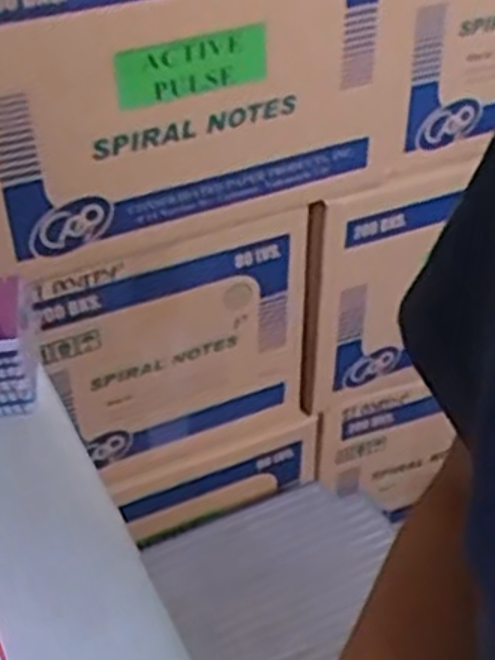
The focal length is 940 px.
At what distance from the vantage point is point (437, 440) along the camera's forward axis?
1288mm

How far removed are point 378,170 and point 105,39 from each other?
330mm

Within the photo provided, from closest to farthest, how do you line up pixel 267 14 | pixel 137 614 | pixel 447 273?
pixel 447 273 → pixel 137 614 → pixel 267 14

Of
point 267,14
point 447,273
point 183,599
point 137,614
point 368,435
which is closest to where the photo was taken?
point 447,273

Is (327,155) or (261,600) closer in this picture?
(327,155)

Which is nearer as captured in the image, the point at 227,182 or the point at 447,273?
the point at 447,273

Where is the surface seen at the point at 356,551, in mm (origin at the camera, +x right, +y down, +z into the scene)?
(125, 254, 1073)

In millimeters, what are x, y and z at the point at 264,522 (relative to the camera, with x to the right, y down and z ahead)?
(21, 226, 1098)

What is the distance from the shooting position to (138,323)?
3.092 ft

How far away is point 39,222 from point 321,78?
0.28 meters

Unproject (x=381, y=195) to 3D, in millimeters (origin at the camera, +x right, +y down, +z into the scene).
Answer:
(140, -139, 983)

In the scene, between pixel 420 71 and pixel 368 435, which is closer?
pixel 420 71

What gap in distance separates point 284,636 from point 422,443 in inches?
15.32

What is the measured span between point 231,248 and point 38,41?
29.4 centimetres

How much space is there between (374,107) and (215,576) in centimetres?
52.7

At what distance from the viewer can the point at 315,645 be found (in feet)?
3.19

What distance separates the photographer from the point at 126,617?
0.53 meters

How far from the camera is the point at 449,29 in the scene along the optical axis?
905 mm

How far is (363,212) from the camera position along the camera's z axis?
0.98 metres

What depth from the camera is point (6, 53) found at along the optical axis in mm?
718

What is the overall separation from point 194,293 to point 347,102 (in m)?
0.24

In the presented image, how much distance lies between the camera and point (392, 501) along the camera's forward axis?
1313mm

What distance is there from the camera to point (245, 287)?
980 millimetres
